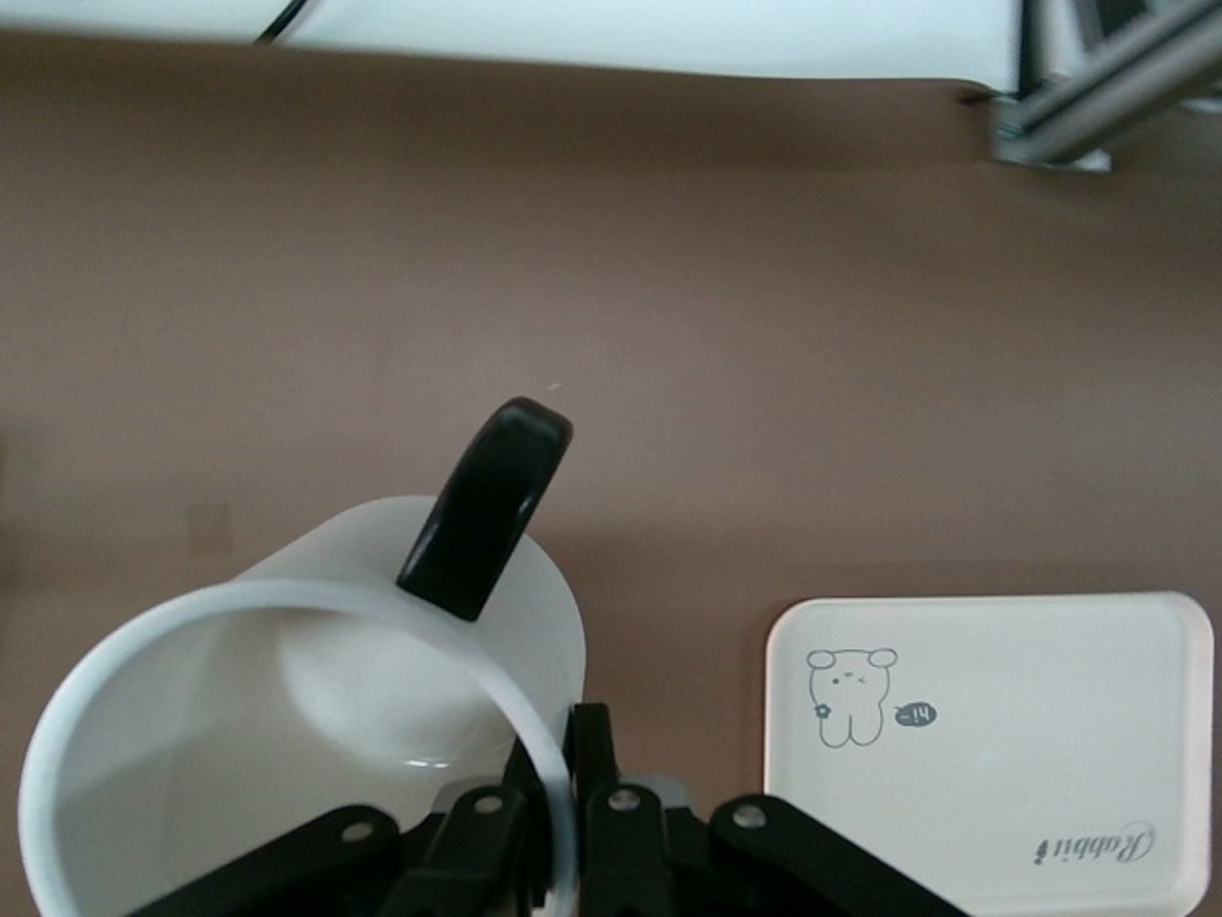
I'm curious how wide the black handle @ (489, 497) is.

17 millimeters

As seen in the photo, which lies farther from the camera: the cup or the black handle @ (489, 497)?

the cup

